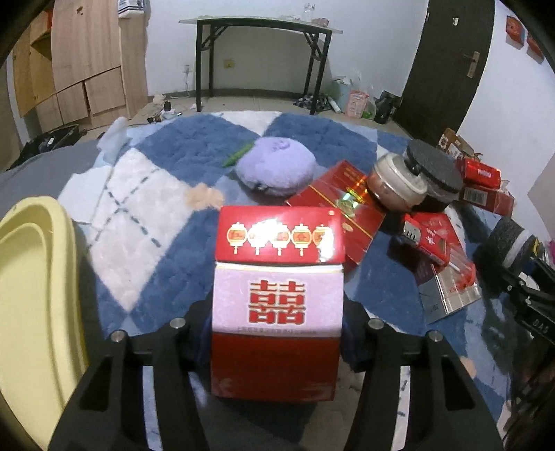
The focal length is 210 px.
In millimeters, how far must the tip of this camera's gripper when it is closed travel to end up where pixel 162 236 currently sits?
83

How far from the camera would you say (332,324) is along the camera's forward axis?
7.9 cm

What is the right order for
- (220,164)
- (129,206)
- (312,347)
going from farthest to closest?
(220,164), (129,206), (312,347)

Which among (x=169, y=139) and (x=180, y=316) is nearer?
(x=180, y=316)

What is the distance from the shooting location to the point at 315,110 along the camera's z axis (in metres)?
1.476

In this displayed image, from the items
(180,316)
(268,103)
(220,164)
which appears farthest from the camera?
(268,103)

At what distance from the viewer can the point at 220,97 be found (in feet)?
4.794

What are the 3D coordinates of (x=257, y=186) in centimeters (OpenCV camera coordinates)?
(-1.2, -2.9, 14.0)

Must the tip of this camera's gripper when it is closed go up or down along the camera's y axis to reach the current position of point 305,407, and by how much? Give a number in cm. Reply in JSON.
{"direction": "down", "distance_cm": 6.5}

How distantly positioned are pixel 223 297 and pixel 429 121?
6.771 ft

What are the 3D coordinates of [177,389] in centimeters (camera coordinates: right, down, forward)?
(-2.9, 4.7, 4.5)

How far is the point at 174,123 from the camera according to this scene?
203mm

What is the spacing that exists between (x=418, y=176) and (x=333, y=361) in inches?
5.12

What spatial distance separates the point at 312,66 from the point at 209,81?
2.780 feet

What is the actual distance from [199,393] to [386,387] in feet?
0.315

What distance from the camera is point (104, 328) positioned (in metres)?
0.092

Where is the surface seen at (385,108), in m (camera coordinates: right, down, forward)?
(1.009, -1.113, 1.538)

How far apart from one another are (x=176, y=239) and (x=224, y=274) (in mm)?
65

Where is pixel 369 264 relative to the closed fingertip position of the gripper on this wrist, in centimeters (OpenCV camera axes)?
(6.6, -1.0, 0.8)

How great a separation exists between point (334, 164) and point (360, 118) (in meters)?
1.804

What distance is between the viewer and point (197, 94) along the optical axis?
1157 mm

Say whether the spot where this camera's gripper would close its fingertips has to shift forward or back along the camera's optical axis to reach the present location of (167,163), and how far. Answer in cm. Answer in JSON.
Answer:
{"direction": "forward", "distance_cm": 3.6}

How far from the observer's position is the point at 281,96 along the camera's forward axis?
1.583 m

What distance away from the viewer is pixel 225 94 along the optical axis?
1.500 metres

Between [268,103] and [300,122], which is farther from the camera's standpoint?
[268,103]

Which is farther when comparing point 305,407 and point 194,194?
point 194,194

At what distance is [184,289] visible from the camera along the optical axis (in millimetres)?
116
